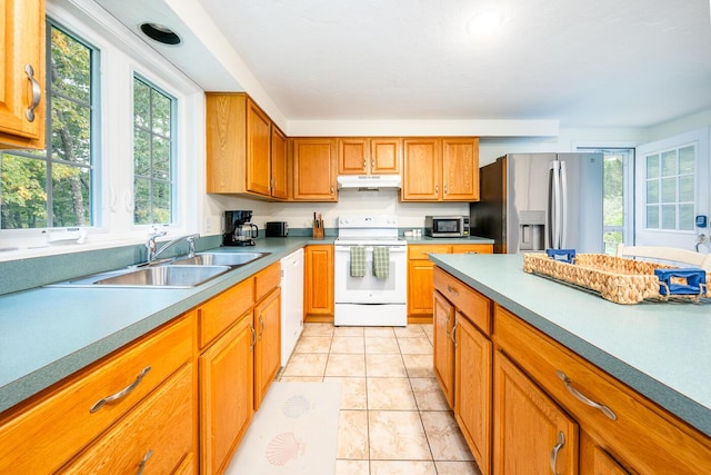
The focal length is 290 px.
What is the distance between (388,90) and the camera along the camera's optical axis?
8.51ft

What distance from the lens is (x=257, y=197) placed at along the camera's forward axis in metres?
2.80

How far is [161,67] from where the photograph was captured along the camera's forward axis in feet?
5.73

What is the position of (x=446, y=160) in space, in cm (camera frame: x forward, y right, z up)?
(334, 102, 87)

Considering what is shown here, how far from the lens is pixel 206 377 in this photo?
1.04m

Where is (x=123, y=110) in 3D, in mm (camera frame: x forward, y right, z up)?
(1526, -1199, 655)

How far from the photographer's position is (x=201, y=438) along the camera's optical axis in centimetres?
102

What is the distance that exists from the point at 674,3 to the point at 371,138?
2333 millimetres

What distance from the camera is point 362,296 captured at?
3002mm

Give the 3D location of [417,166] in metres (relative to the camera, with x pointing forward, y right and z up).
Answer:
(3.35, 0.70, 0.81)

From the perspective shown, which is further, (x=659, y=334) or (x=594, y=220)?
(x=594, y=220)

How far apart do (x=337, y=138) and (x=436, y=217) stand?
4.70 feet

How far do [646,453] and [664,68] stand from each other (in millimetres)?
3086

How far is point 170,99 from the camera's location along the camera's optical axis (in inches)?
79.4

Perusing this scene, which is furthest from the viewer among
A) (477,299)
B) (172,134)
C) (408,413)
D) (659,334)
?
(172,134)

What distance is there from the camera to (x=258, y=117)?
2.43 meters

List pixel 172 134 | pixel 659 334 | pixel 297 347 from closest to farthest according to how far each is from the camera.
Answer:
pixel 659 334 < pixel 172 134 < pixel 297 347

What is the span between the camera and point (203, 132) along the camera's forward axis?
7.03 feet

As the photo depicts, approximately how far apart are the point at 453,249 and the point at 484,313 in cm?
201

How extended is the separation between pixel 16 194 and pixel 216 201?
4.22ft

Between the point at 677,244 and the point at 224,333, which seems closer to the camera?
the point at 224,333

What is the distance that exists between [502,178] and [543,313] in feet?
8.17

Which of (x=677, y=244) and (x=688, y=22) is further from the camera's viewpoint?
(x=677, y=244)
